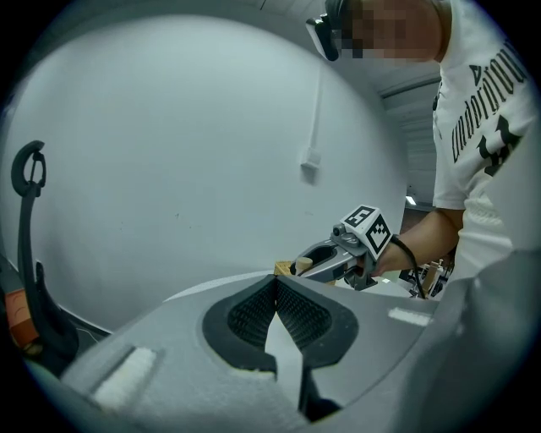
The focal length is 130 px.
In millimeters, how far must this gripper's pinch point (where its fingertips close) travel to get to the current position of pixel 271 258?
531

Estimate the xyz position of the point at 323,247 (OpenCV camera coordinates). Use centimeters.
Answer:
(10.8, 6.9, 25.1)

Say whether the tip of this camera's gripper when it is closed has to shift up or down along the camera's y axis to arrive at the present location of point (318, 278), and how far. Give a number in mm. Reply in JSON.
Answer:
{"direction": "down", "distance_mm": 53}

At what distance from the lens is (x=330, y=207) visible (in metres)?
0.722

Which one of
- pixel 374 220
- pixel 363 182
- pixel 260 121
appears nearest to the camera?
pixel 374 220

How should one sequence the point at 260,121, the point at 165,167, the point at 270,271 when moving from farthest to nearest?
the point at 270,271 > the point at 260,121 > the point at 165,167

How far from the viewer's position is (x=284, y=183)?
1.909ft

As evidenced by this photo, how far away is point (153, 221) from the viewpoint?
394 millimetres

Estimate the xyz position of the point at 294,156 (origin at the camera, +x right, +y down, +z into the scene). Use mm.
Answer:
(111, -283, 579)

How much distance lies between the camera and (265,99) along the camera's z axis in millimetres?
481

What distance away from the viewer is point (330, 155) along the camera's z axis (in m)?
0.666

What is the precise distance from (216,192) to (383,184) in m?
1.407

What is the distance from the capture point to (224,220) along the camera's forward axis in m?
0.503

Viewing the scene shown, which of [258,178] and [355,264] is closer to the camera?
[355,264]

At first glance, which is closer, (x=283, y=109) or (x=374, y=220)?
(x=374, y=220)

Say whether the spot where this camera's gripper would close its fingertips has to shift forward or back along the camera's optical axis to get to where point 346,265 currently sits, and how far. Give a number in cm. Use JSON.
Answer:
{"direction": "forward", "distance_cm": 7.8}

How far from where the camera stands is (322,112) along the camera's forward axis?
604 mm

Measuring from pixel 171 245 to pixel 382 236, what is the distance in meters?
0.655

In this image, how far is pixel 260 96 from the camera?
47.1cm

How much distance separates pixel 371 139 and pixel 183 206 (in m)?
1.390

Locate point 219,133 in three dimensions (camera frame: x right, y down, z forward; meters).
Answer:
(-0.210, -0.328, 0.442)

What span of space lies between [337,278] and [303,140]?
0.629 metres

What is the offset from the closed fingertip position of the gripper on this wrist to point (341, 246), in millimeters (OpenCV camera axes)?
(124, 7, 111)

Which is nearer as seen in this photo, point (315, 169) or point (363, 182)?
point (315, 169)

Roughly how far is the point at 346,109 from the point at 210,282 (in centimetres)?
130.1

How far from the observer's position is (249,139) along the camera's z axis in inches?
19.31

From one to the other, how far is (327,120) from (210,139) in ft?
2.168
